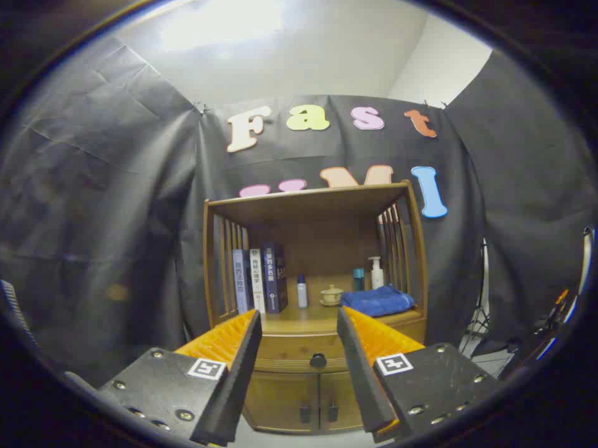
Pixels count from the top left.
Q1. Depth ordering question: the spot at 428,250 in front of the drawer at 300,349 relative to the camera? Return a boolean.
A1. False

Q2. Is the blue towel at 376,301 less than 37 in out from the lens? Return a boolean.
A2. True

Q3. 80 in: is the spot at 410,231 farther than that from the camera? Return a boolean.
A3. False

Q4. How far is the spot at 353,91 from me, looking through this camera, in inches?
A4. 54.4 in

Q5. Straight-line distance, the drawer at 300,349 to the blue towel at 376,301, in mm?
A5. 247 mm

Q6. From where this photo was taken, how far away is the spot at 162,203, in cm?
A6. 73.7 cm

